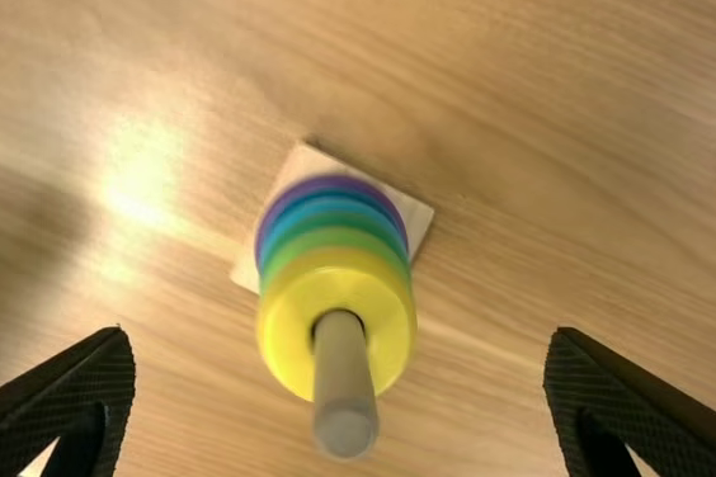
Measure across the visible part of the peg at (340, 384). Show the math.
Actual size ≈ 1.4 cm
Endpoints: (314, 385), (373, 384)
Size in pixels = √((373 - 314)² + (385 - 384)²) = 59 px
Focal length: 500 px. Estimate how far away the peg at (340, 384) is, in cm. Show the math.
Depth = focal length × actual size / size in pixels = 500 × 1.4 / 59 = 11.9 cm
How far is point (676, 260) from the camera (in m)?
0.292
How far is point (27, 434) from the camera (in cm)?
6.5
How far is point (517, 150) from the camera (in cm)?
28.3
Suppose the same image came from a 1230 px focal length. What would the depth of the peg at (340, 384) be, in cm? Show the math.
Depth = focal length × actual size / size in pixels = 1230 × 1.4 / 59 = 29.2 cm
